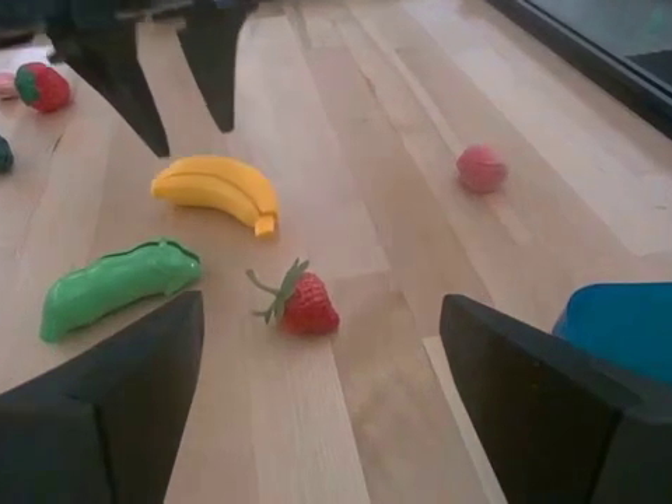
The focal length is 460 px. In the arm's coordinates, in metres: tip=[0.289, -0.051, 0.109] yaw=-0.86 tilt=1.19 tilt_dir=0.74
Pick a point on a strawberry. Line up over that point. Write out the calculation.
Strawberry: pixel (308, 304)
Spot straight below the gripper: (325, 500)
Error right in the picture ~ -0.003 m
Error up in the picture ~ 0.087 m
Picture right, in the arm's axes = (cos(yaw), sin(yaw)) = (cos(-0.86), sin(-0.86)) = (0.652, -0.758)
Picture up, in the arm's axes = (-sin(yaw), cos(yaw)) = (0.758, 0.652)
Move = error right * picture right + error up * picture up = -0.003 * (0.652, -0.758) + 0.087 * (0.758, 0.652) = (0.064, 0.059) m
Target = tip + move = (0.289, -0.051) + (0.064, 0.059) = (0.353, 0.008) m
Distance to move = sqrt(0.064**2 + 0.059**2) = 0.087 m
Lined up to begin with (within 0.02 m)? 0.087 >= 0.02, so no
